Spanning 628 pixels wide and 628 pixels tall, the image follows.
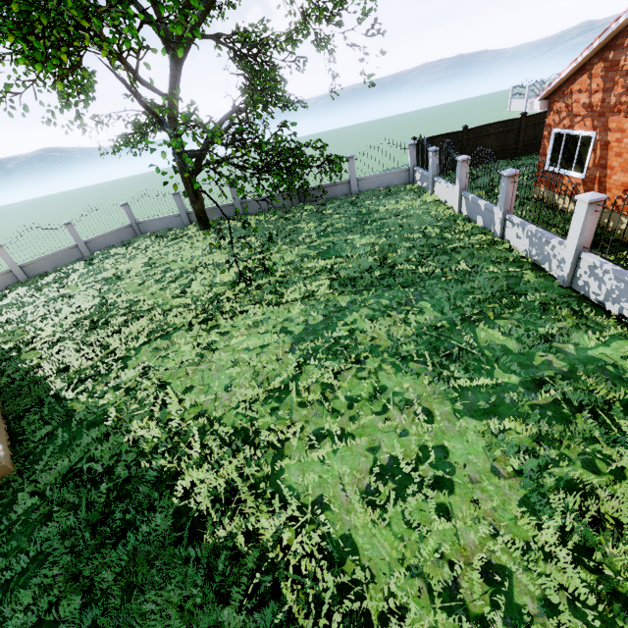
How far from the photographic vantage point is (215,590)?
4.32m

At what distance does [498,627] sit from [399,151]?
34.5 metres

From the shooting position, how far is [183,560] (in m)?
4.73

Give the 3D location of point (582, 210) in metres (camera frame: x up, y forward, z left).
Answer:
(2.44, 7.39, -6.31)

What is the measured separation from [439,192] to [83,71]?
14.5 metres

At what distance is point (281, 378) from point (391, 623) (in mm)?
4742

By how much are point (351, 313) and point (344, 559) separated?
6.01m

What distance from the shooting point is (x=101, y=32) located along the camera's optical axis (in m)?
8.47

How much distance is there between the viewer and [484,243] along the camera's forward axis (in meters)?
11.1

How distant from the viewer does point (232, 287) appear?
38.9 feet

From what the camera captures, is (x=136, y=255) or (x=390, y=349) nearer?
(x=390, y=349)

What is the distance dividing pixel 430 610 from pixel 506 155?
22.9m

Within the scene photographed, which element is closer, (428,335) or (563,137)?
(428,335)

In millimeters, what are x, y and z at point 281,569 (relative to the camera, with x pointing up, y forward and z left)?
(-3574, 4391, 460)

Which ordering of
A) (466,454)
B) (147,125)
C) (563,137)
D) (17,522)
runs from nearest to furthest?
1. (466,454)
2. (17,522)
3. (563,137)
4. (147,125)

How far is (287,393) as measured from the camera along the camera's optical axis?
727 centimetres

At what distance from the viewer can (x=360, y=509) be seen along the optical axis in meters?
4.88

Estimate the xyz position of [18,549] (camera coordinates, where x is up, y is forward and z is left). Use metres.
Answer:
(-4.08, 5.45, 5.13)

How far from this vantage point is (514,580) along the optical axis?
4.02 m

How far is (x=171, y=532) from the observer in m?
4.99

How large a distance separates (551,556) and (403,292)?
270 inches

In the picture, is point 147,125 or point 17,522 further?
point 147,125

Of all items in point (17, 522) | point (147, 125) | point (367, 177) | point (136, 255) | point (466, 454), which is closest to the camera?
point (466, 454)
